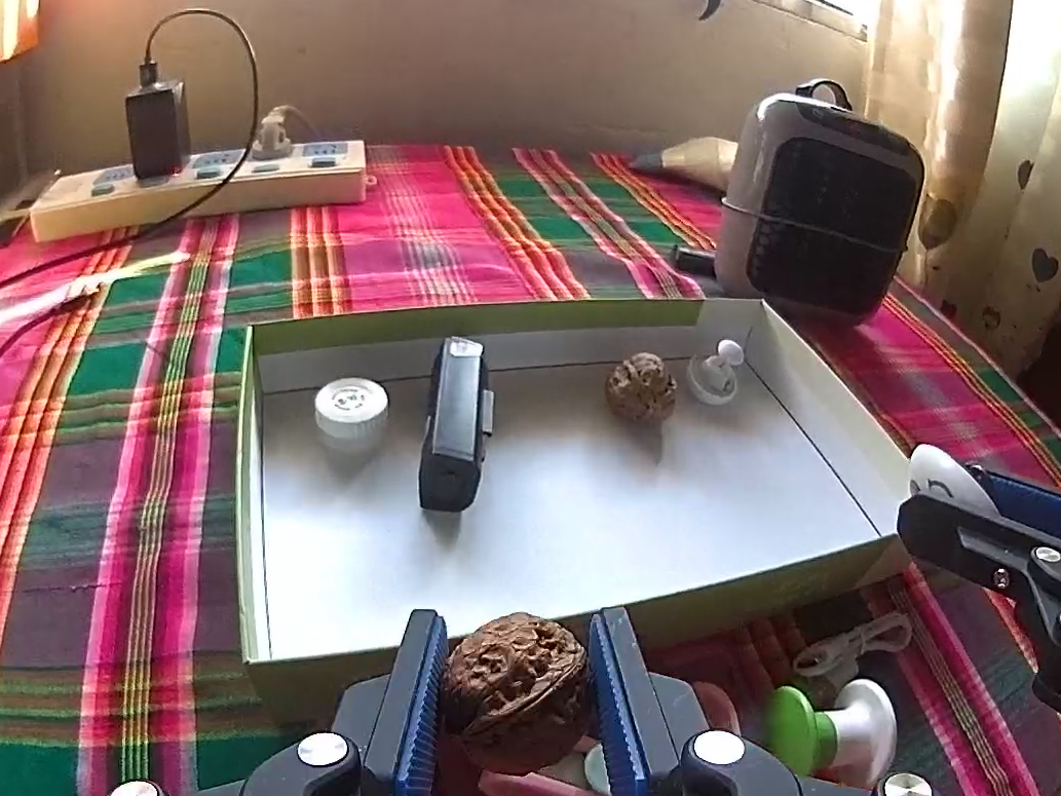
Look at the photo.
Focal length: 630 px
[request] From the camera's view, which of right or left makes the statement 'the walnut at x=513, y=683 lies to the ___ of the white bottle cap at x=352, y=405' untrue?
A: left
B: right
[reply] A: left
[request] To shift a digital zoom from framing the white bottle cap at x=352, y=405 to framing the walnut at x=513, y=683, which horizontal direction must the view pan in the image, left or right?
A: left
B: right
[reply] B: right
